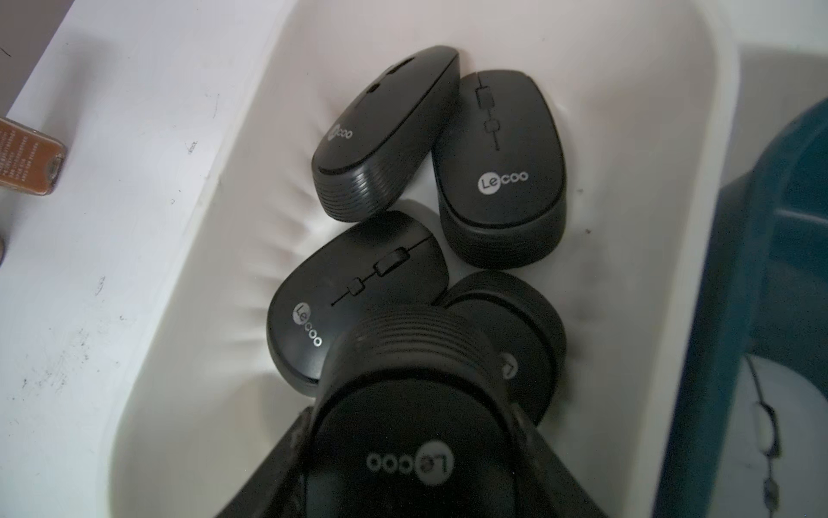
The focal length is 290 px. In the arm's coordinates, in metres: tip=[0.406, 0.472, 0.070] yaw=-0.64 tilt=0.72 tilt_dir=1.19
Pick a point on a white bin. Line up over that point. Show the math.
White bin: pixel (210, 251)
Going straight down, the gripper lands at: (412, 421)
Gap right in the picture: about -0.080 m
Gap up in the picture: about 0.054 m
Picture right, in the arm's axes = (cos(yaw), sin(yaw)) = (cos(-0.64), sin(-0.64)) = (0.802, -0.597)
Picture up, in the arm's axes = (-sin(yaw), cos(yaw)) = (0.597, 0.802)
Move = gap right * picture right + gap up * picture up = -0.080 * (0.802, -0.597) + 0.054 * (0.597, 0.802) = (-0.032, 0.091) m
Goal = tip + move = (0.406, 0.472) + (-0.032, 0.091) = (0.374, 0.563) m
Distance to move = sqrt((-0.032)^2 + 0.091^2) = 0.096 m
Lined up before the move (within 0.02 m)? 0.096 >= 0.02, so no
